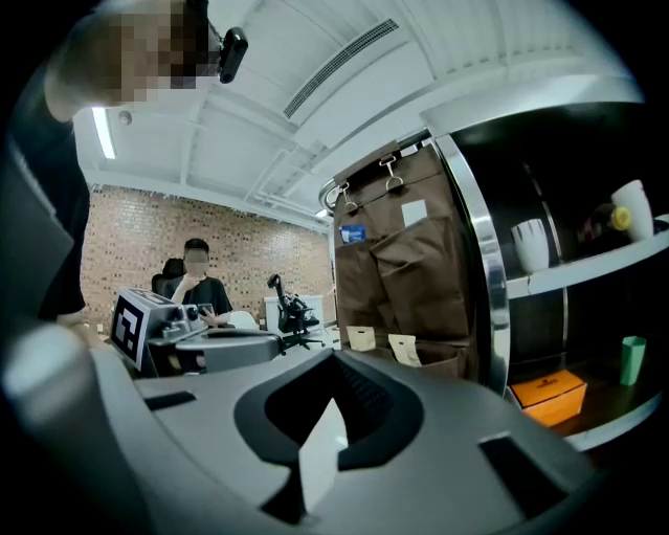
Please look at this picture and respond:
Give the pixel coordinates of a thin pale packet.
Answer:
(322, 455)

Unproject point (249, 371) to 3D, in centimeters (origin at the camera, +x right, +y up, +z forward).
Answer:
(-4.1, -5.0, 6.4)

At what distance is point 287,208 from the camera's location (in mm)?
3310

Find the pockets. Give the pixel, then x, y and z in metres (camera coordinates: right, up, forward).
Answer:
[403,284], at (0.097, -0.024, 0.211)

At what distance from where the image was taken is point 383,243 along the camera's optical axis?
0.726 ft

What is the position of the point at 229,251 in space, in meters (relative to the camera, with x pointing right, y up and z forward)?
(-1.814, 0.272, 2.450)

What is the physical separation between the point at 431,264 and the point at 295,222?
363.6 cm

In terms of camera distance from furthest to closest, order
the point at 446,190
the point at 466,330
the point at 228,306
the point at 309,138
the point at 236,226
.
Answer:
the point at 236,226, the point at 309,138, the point at 228,306, the point at 446,190, the point at 466,330

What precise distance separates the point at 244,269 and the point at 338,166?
2405 mm

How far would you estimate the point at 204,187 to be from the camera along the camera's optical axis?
2.217 m

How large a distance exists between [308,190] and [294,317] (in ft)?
7.649

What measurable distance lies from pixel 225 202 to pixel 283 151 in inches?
60.19

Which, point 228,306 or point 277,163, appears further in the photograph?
point 277,163

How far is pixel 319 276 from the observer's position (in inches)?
150.08

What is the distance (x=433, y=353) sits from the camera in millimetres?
200

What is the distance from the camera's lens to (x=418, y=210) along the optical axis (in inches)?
9.21

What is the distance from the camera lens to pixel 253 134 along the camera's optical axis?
1.619m

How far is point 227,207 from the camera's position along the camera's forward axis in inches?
98.79

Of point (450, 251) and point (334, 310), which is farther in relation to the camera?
point (334, 310)
